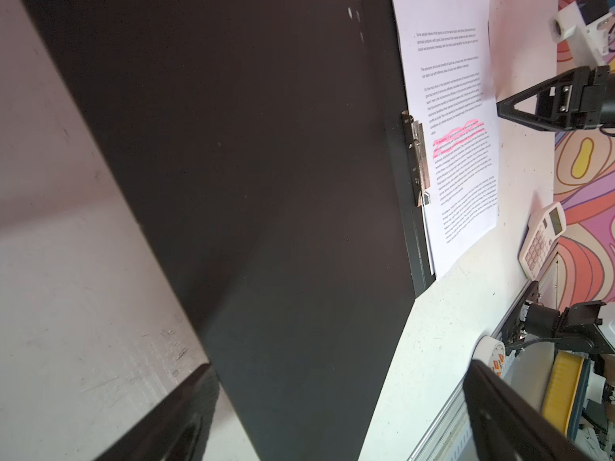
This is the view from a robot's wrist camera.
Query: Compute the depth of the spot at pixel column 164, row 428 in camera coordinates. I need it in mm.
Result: Roughly 71 mm from the viewpoint.
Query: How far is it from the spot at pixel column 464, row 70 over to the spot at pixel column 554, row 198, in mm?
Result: It comes to 599 mm.
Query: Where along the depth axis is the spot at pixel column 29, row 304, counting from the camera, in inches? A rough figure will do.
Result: About 5 in.
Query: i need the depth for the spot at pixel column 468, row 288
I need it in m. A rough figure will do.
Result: I'd estimate 0.40 m.
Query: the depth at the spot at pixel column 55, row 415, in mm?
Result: 149 mm.
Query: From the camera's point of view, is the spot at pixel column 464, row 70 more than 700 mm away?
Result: No.
